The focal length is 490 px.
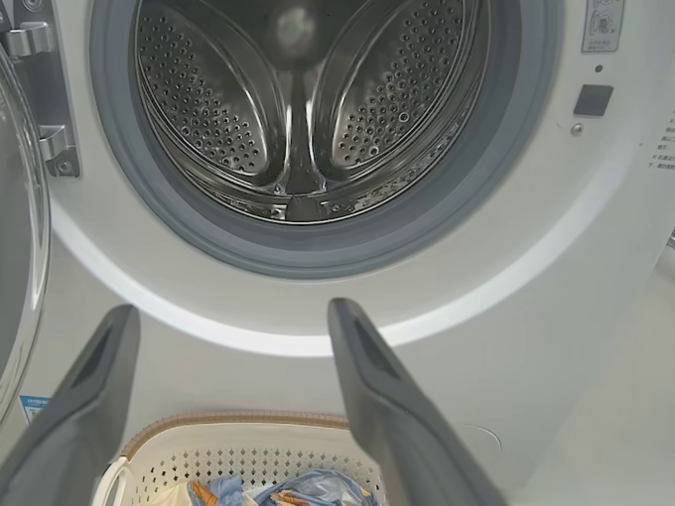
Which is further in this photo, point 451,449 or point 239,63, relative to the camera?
point 239,63

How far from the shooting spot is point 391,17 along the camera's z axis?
23.59 inches

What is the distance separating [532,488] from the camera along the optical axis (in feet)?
2.144

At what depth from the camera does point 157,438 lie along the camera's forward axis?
463 millimetres

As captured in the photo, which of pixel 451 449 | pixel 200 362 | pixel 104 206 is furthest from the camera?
pixel 200 362

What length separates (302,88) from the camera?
2.039 ft

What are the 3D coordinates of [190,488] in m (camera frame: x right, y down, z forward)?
(-0.145, 0.236, 0.487)

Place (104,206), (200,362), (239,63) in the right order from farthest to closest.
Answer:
1. (239,63)
2. (200,362)
3. (104,206)

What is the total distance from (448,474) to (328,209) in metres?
0.385

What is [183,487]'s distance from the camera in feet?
1.599

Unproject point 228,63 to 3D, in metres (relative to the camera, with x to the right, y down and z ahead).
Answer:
(-0.128, -0.228, 0.576)

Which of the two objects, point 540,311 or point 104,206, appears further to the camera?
point 540,311

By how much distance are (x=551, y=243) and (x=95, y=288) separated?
1.241 feet

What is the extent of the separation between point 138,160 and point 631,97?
35.7 centimetres

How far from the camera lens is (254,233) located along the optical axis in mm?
433

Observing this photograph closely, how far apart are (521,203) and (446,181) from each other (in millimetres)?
62

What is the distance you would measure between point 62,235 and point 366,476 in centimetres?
37.6

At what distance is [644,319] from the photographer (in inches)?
39.69

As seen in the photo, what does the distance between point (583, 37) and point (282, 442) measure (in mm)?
425

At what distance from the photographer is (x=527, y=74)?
0.368m

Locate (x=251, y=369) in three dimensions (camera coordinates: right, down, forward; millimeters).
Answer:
(-81, 111, 473)

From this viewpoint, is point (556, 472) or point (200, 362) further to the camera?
point (556, 472)

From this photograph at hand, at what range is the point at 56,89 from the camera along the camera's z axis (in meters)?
0.322
